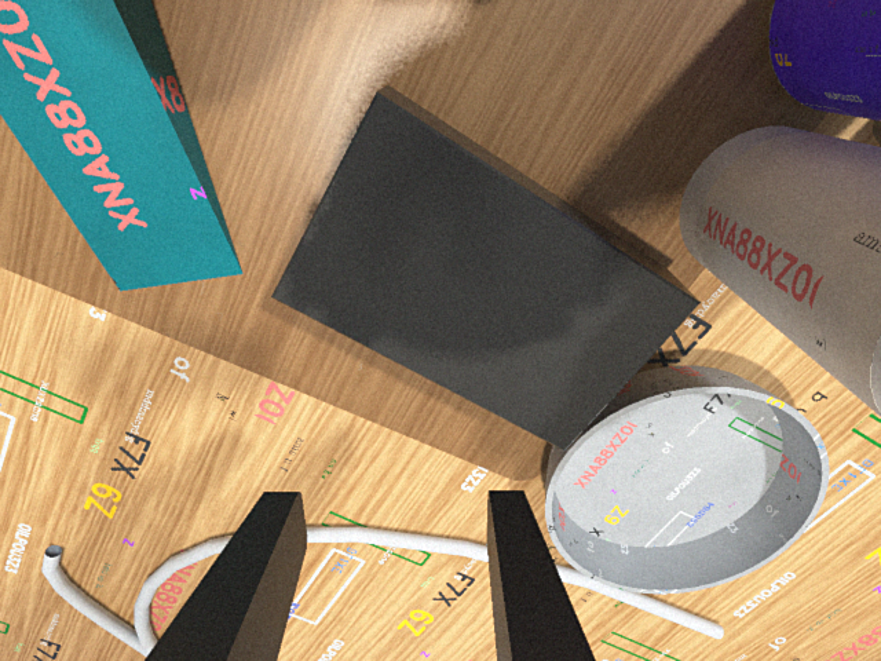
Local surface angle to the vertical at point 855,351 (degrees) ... 0°
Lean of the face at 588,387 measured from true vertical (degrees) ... 90°
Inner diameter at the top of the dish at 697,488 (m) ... 0.10 m
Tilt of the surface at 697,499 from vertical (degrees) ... 90°
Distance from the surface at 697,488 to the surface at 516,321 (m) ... 0.13 m
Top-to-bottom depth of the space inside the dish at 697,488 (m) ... 0.02 m
